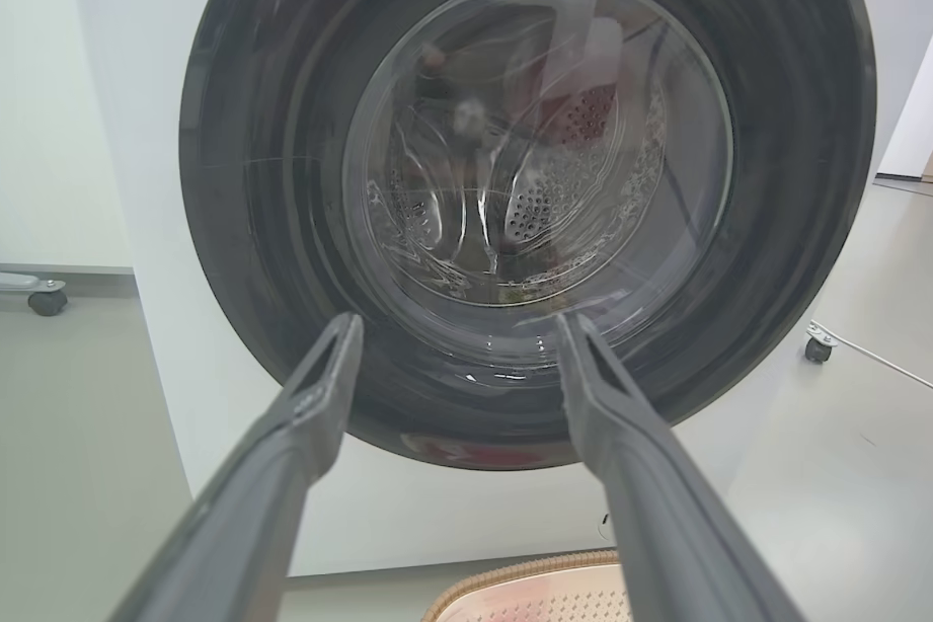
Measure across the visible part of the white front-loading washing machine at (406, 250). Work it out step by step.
Physical size ~ 55.6 cm
Opposite edges: (133, 250), (838, 250)
Size in the image = 838 - 133 = 705 px
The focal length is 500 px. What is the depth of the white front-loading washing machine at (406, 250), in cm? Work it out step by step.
Distance from the camera = focal length * physical size / size in the image = 500 * 55.6 / 705 = 39.4 cm
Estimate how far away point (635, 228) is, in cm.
44.0
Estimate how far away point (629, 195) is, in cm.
42.7
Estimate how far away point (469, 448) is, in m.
0.454
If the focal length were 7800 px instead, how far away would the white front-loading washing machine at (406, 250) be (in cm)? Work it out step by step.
Distance from the camera = focal length * physical size / size in the image = 7800 * 55.6 / 705 = 615.1 cm
